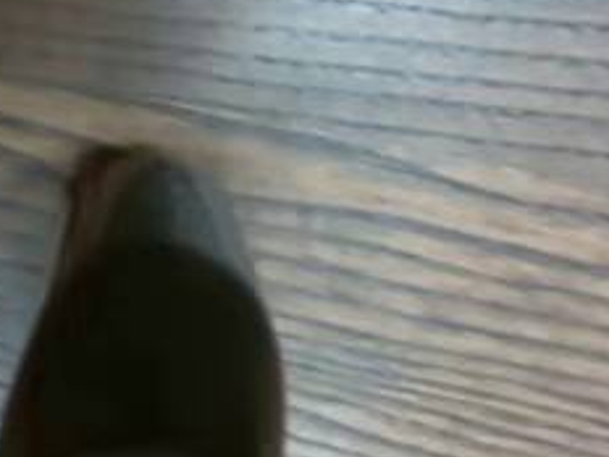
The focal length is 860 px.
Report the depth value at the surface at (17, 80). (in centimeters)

14.3cm

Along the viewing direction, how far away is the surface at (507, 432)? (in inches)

7.2in

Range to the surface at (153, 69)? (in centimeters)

14.7cm

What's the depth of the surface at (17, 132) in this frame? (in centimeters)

14.6cm

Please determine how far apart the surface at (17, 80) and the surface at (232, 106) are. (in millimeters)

38mm

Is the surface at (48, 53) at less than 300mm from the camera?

Yep

